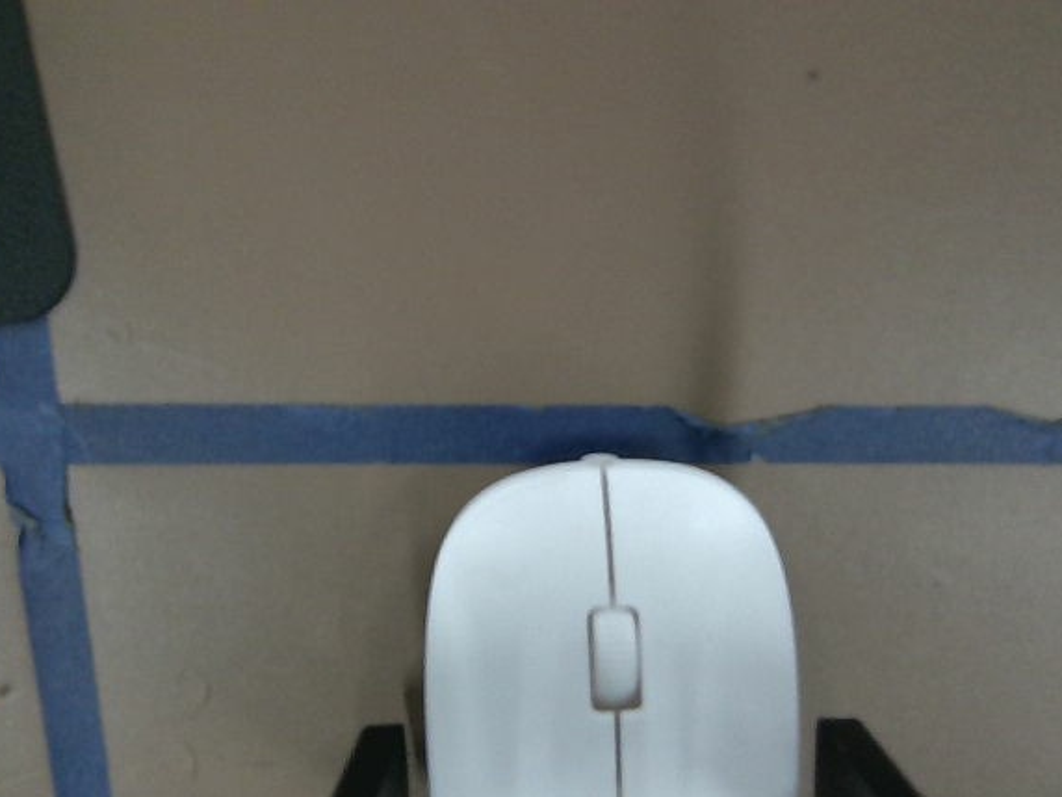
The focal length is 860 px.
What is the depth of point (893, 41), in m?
0.13
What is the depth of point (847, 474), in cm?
14.7
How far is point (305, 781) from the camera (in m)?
0.16
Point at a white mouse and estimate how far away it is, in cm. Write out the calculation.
Location: (611, 725)
Opposite edges: (426, 674), (795, 674)
Apparent span = 795 - 426 = 369 px
Physical span ≈ 5.7 cm
Depth = focal length · physical span / apparent span = 860 · 5.7 / 369 = 13.3 cm
